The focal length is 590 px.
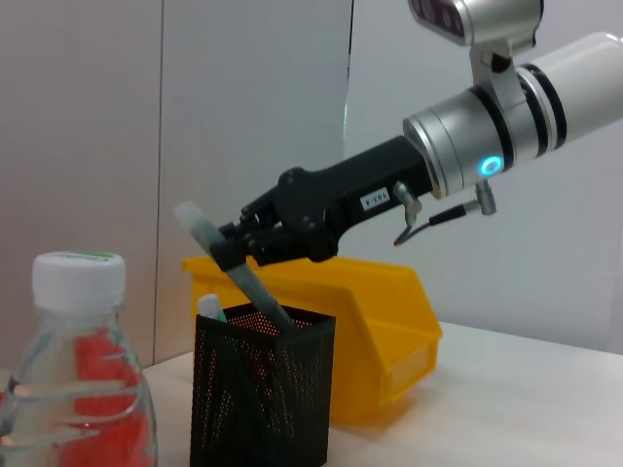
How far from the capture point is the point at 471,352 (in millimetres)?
727

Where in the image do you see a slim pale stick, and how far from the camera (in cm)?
[255,289], 40.0 cm

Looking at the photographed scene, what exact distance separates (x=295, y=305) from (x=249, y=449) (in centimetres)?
14.7

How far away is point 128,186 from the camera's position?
0.561 m

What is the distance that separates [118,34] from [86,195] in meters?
0.146

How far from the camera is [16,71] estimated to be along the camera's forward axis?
1.488ft

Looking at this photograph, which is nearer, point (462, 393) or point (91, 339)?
point (91, 339)

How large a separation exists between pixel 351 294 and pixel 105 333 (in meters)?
0.277

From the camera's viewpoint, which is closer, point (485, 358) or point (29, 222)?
point (29, 222)

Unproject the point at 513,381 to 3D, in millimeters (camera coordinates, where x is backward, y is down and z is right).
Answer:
(-632, 155, 220)

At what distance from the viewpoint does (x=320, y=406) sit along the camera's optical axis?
420mm

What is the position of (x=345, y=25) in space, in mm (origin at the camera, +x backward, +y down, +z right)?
(-882, -311, 60)

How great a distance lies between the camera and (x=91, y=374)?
0.698ft

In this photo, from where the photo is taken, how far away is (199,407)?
40.2 centimetres

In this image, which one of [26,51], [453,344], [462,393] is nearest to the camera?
[26,51]

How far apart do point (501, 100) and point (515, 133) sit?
0.072 ft

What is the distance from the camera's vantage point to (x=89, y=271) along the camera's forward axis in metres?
0.204

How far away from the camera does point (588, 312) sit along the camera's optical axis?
31.29 inches
